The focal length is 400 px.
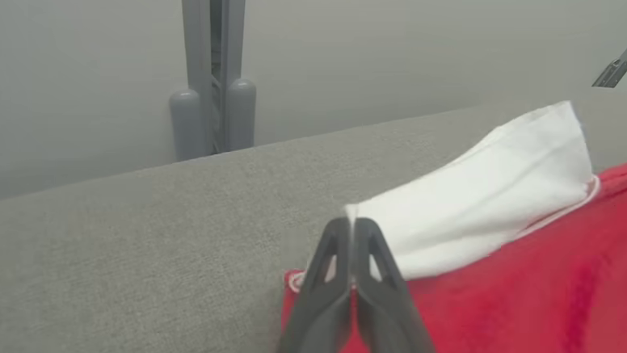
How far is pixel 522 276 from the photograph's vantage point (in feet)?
0.852

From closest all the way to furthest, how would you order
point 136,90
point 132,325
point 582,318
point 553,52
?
point 132,325 < point 582,318 < point 136,90 < point 553,52

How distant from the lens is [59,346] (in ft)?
0.656

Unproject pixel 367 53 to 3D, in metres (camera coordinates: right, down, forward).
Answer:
(0.081, -0.184, 0.598)

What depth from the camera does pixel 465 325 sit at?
0.240 metres

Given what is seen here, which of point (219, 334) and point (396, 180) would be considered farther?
point (396, 180)

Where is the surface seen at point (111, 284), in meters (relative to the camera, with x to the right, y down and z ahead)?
(-0.108, 0.058, 0.227)

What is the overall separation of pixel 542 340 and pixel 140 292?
0.788 feet

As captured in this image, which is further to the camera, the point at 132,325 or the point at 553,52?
the point at 553,52

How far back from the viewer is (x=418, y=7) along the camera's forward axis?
0.566 meters

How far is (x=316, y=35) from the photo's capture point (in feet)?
1.768

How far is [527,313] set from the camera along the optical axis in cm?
24.7

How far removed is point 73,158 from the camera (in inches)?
20.98

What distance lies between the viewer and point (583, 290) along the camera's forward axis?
0.264m

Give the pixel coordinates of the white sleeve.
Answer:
(487, 191)

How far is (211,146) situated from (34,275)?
0.393 metres

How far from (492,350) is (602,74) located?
103.3cm

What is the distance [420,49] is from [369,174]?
39.0 centimetres
